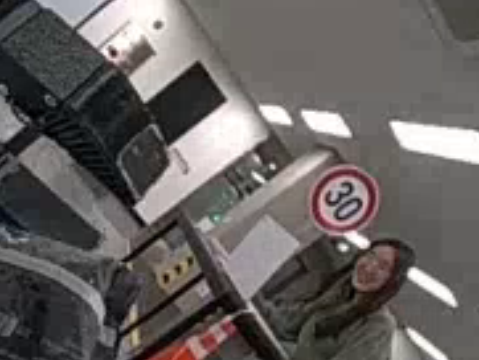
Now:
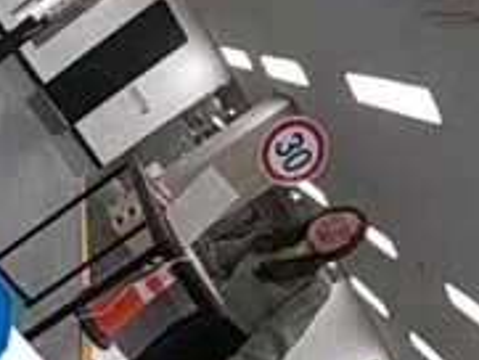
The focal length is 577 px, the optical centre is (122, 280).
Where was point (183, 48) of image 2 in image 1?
[222, 109]
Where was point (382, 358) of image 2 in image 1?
out of view
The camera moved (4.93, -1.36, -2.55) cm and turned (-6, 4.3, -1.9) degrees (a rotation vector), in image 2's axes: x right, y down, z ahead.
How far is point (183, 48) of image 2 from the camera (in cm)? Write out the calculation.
Same point in image 1: (222, 109)
Lens distortion: small
With the camera's turn undone = (222, 109) rotated by (6, -4.3, 1.9) degrees = (187, 46)
Parallax in x = 187 - 183 = 4 px, too small to triangulate
Estimated depth ≈ 726.9 cm
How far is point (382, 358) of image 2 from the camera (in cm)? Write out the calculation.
Same point in image 1: out of view, so can't triangulate
Estimated depth ≈ 857.0 cm
